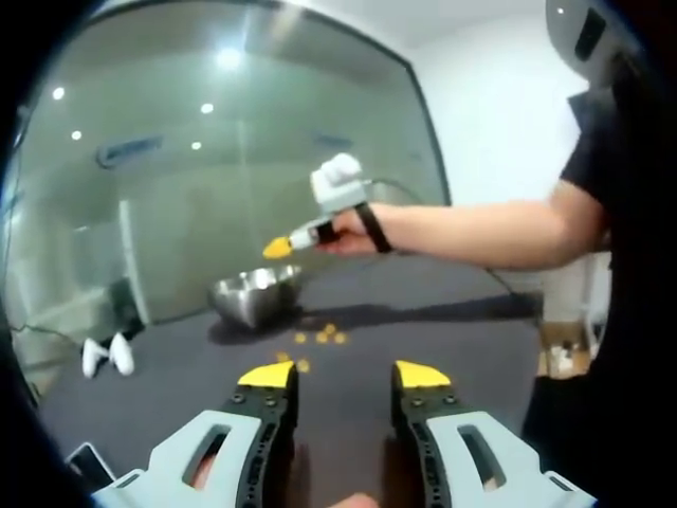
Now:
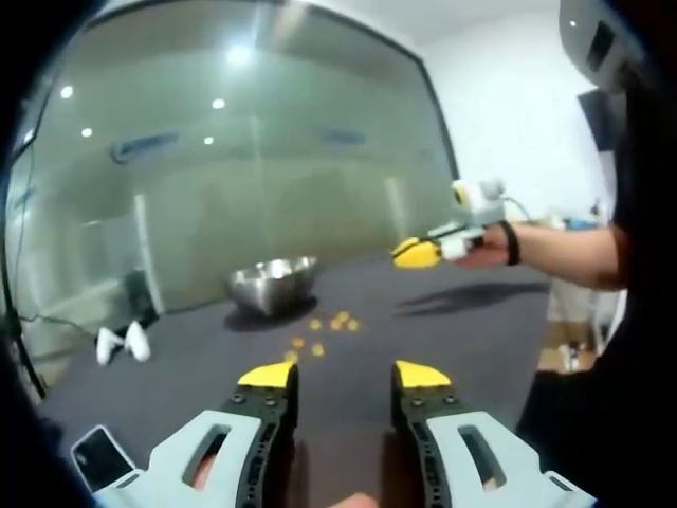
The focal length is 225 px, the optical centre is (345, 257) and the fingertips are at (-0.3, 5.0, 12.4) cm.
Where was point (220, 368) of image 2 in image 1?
[206, 380]
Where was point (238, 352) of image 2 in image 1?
[223, 365]
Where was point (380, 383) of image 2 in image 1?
[376, 387]
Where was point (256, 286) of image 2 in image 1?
[239, 297]
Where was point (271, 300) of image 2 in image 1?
[255, 311]
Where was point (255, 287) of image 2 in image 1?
[238, 299]
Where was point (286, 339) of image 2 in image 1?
[271, 351]
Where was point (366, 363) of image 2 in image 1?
[359, 370]
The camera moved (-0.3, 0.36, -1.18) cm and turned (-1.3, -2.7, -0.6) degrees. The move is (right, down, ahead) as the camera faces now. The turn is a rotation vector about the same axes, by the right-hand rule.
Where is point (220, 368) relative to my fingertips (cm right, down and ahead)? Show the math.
Same point in image 1: (206, 380)
Lens distortion: too large to triangulate
Depth by eye ≈ 23.9 cm
Right of the camera ≈ -16.7 cm
Down from the camera ≈ 14.8 cm
Offset = (right, down, depth) − fingertips = (-16.7, 14.8, 23.9) − (-0.3, 5.0, 12.4) = (-16.4, 9.8, 11.5) cm
Would closing now pinch that exact spot? no
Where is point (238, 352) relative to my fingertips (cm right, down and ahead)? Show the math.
Same point in image 1: (223, 365)
Lens distortion: too large to triangulate
Depth by eye ≈ 28.1 cm
Right of the camera ≈ -15.7 cm
Down from the camera ≈ 13.9 cm
Offset = (right, down, depth) − fingertips = (-15.7, 13.9, 28.1) − (-0.3, 5.0, 12.4) = (-15.4, 8.9, 15.7) cm
Would closing now pinch that exact spot? no
